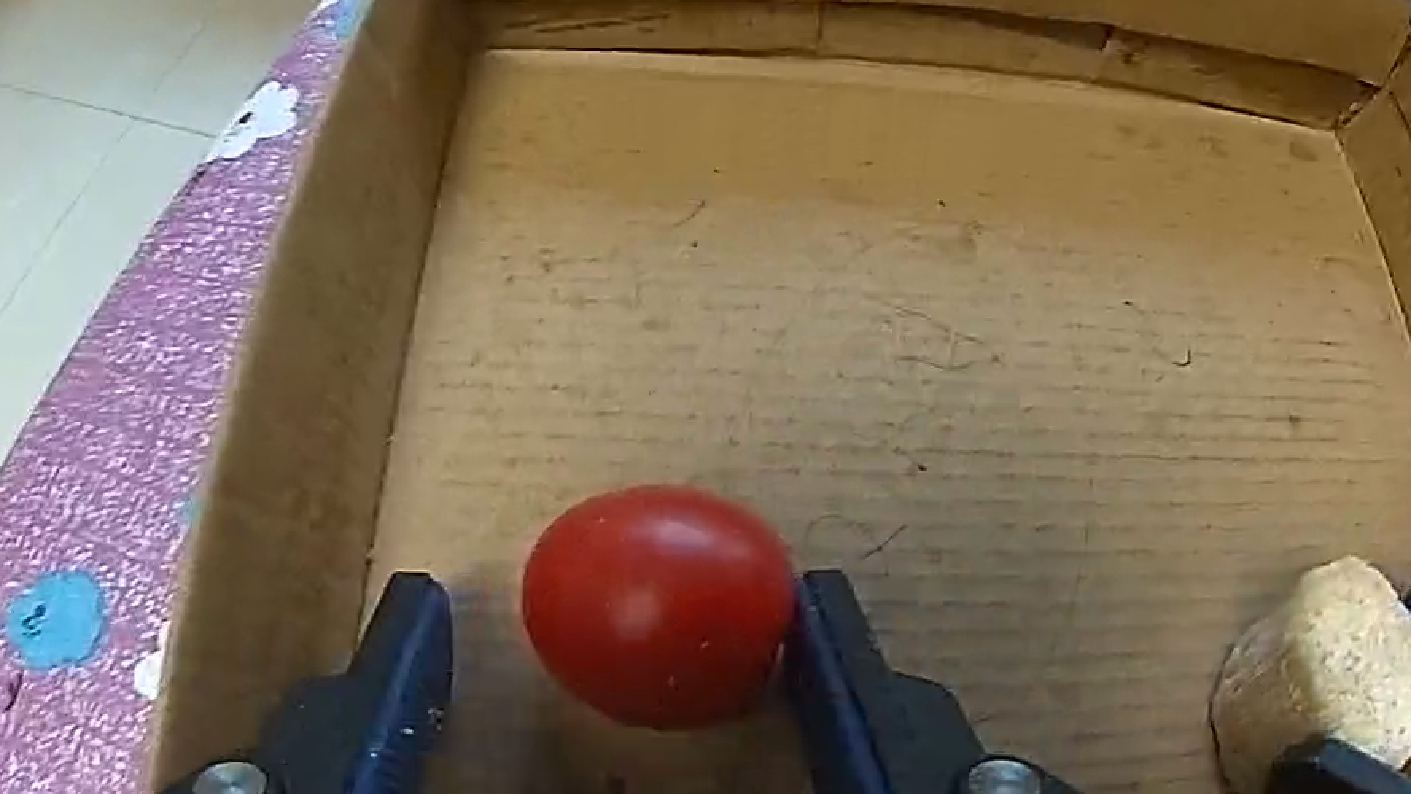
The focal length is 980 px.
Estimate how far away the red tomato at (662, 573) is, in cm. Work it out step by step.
Physical size ~ 2.9 cm
Edge pixels: (619, 724), (688, 487)
Size in pixels = sqrt((688 - 619)**2 + (724 - 487)**2) = 247 px
Distance from the camera = focal length * physical size / size in pixels = 980 * 2.9 / 247 = 11.5 cm
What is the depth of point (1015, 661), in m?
0.12
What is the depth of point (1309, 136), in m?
0.17
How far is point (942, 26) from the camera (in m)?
0.17
